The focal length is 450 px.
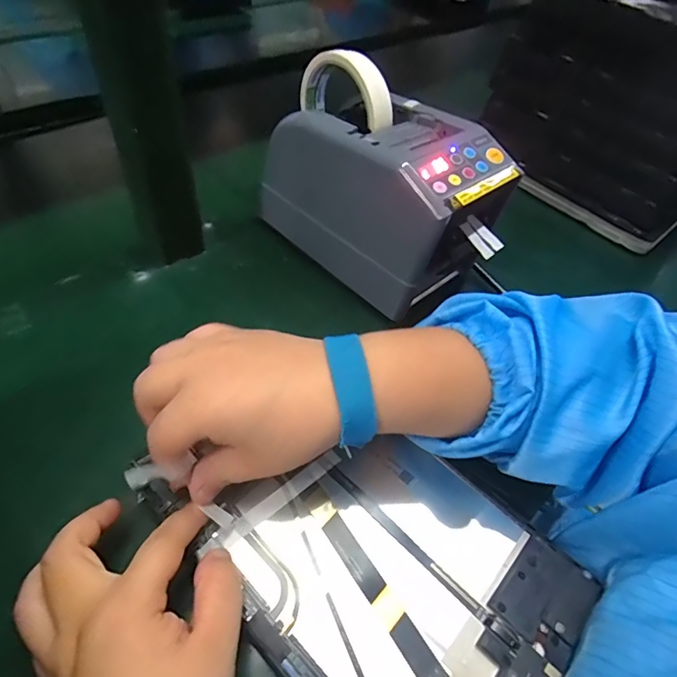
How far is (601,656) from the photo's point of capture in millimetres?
192

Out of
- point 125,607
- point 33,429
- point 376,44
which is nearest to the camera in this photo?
point 125,607

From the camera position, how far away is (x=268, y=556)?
0.803 ft

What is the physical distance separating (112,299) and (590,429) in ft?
1.188

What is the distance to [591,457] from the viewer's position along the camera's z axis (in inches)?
9.41

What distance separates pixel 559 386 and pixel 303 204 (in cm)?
26.4

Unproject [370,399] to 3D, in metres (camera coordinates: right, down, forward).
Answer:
(0.016, 0.030, 0.225)

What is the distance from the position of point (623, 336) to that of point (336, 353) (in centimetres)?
16.7

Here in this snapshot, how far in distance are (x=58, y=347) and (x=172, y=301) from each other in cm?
9.3

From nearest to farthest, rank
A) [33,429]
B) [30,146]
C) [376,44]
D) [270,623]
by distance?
1. [270,623]
2. [33,429]
3. [30,146]
4. [376,44]

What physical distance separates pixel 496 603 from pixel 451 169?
27.3cm

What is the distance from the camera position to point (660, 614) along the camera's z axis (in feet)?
0.620

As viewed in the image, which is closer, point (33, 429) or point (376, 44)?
point (33, 429)

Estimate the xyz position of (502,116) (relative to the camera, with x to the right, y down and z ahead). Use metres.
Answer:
(0.199, -0.269, 0.552)

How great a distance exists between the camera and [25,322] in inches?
14.17

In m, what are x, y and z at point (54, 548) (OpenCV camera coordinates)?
(-0.133, 0.098, 0.213)

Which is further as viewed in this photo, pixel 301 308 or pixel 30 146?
pixel 30 146

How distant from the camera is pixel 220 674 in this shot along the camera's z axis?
0.188 m

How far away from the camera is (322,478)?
0.273 metres

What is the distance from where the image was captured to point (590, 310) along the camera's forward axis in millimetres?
286

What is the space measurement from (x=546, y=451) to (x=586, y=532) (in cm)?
6.8

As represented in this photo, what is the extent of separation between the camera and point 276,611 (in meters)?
0.227

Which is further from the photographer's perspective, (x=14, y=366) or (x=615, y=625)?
(x=14, y=366)
